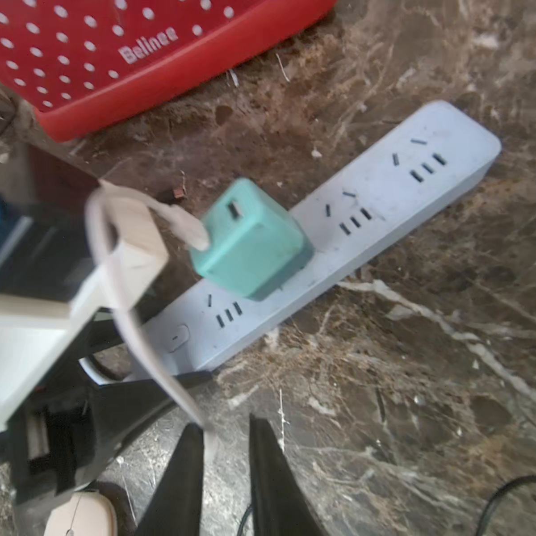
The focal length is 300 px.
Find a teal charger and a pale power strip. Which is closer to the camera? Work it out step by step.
Teal charger: at (248, 240), depth: about 12.7 cm
Pale power strip: at (396, 185), depth: about 15.8 cm
Compare the depths: 12.7 < 15.8
Closer to the camera: teal charger
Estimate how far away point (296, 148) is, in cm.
21.8
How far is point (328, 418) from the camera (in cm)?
17.5
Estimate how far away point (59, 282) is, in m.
0.09
